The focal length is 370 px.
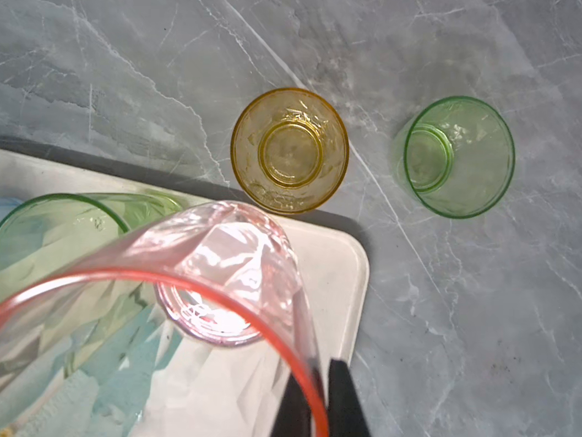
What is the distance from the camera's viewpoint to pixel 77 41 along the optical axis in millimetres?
336

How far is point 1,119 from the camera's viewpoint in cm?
34.5

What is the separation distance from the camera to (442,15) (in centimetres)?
33.1

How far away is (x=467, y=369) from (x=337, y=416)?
1.158 ft

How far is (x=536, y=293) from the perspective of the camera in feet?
1.194

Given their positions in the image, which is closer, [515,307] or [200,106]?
[200,106]

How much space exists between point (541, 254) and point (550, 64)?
0.578 ft

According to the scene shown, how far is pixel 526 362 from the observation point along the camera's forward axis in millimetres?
372

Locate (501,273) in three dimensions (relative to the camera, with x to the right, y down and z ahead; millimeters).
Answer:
(208, 49, 362)

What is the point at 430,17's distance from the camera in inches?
13.03

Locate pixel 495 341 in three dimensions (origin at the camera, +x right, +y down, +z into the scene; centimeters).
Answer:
(20.3, 11.2, 37.0)

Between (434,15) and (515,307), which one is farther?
(515,307)

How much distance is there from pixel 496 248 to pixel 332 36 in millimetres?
251

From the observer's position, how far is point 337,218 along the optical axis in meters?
0.356

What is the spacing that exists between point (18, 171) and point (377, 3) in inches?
14.18

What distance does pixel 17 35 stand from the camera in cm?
33.6
